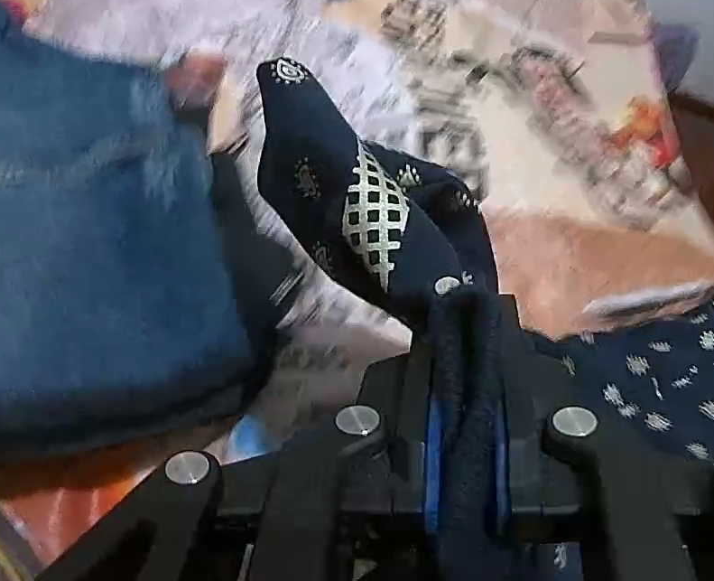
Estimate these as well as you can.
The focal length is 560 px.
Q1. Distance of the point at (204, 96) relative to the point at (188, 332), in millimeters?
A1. The distance of the point at (188, 332) from the point at (204, 96) is about 249 millimeters.

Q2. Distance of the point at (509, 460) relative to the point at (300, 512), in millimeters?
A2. The distance of the point at (300, 512) from the point at (509, 460) is about 31 millimeters.

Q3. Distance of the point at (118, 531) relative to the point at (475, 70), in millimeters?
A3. The distance of the point at (475, 70) from the point at (118, 531) is about 538 millimeters.

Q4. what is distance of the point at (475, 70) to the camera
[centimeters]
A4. The point at (475, 70) appears at a camera distance of 52 centimeters.

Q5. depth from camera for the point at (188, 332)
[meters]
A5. The estimated depth of the point at (188, 332) from the camera is 0.21 meters.

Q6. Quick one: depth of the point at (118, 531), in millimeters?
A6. From where the picture was taken, the point at (118, 531) is about 66 millimeters away.

